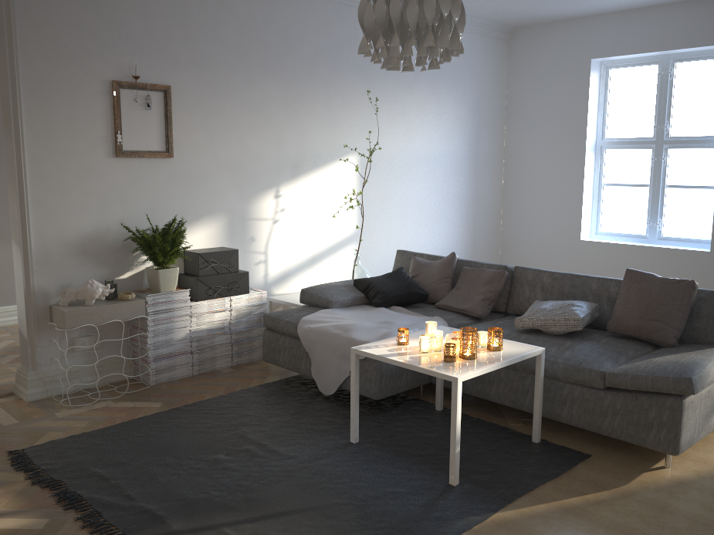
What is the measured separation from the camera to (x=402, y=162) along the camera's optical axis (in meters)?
6.17

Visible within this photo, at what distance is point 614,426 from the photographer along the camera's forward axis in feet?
10.9

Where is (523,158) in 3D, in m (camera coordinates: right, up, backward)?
(1.72, 1.12, -7.08)

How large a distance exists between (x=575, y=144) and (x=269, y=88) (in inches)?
126

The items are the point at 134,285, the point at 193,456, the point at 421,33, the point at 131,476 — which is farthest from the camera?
the point at 134,285

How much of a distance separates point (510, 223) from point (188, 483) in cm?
506

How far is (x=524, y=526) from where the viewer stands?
106 inches

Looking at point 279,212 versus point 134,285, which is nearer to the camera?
point 134,285

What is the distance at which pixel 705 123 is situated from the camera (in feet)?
19.8

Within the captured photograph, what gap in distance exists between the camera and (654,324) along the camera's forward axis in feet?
12.3

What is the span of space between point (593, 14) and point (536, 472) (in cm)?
476

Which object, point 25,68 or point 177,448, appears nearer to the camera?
point 177,448

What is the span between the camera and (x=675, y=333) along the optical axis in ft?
12.1

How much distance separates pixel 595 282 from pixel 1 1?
3801 millimetres

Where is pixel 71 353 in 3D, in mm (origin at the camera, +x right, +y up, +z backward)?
(-1778, -538, -4265)

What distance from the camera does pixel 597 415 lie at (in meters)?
3.38

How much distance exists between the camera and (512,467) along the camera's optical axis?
3218 millimetres

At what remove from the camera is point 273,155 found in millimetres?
5175

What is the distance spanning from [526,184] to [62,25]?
4.66 metres

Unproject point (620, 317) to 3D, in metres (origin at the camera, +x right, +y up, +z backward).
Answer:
(1.50, -0.29, -3.89)

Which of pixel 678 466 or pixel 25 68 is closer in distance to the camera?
pixel 678 466

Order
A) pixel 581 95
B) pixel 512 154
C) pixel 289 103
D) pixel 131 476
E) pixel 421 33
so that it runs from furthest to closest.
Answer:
pixel 512 154, pixel 581 95, pixel 289 103, pixel 131 476, pixel 421 33

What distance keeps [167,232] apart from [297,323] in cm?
101
